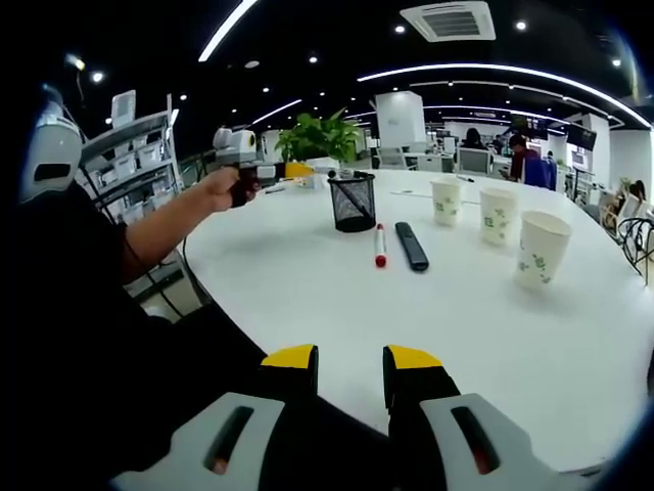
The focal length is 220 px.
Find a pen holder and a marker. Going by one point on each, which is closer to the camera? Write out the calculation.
Pen holder: at (353, 194), depth ≈ 36.6 cm
Marker: at (380, 239), depth ≈ 33.1 cm
Depths: 33.1 < 36.6
Closer: marker
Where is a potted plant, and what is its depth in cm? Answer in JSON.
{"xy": [317, 138], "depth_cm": 75.9}
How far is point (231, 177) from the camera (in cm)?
34.0
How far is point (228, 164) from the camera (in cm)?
33.8
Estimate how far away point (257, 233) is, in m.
0.458
